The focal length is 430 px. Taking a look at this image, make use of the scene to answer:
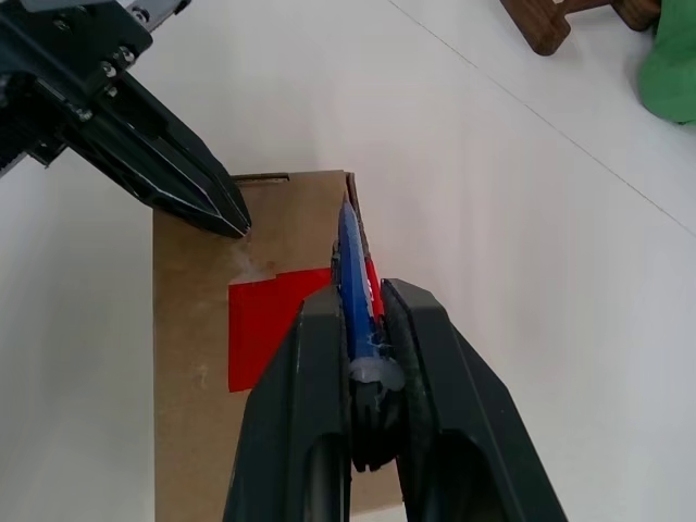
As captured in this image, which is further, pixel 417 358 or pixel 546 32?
pixel 546 32

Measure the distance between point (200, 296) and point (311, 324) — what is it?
4.21 inches

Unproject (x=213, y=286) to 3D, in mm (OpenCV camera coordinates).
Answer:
(-51, 11, 170)

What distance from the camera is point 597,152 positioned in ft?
1.020

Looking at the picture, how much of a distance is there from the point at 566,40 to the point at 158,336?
0.380 m

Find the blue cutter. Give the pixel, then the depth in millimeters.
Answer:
(351, 272), 92 millimeters

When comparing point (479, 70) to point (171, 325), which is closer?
point (171, 325)

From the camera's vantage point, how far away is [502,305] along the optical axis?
25.3 centimetres

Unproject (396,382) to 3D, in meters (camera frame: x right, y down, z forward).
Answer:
(0.009, 0.019, 0.067)

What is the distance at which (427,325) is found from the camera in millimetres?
73

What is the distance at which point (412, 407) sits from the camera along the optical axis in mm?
63

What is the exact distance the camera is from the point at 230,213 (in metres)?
0.169

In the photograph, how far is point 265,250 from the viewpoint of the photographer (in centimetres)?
18.0

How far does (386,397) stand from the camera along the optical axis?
2.57 inches

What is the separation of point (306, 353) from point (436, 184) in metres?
0.230

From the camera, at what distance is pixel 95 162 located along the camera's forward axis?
145 mm

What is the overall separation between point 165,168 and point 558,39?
32.1 cm

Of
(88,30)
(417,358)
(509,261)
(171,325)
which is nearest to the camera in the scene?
(417,358)
